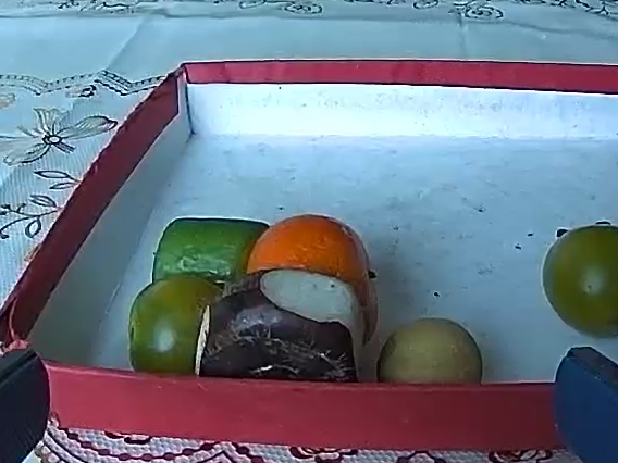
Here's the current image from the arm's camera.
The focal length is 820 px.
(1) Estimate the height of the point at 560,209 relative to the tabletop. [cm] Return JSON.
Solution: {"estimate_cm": 0.0}
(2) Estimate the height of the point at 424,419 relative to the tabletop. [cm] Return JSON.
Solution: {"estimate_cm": 1.8}
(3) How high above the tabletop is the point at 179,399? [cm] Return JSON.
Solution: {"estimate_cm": 2.2}
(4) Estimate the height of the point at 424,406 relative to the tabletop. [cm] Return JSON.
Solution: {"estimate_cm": 2.4}
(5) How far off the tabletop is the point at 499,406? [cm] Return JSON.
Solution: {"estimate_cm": 2.4}
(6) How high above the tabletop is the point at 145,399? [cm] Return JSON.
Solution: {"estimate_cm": 2.1}
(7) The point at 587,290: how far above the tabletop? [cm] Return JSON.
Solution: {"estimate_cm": 2.2}
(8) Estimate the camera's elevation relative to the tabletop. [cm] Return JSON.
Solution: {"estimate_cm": 16.6}
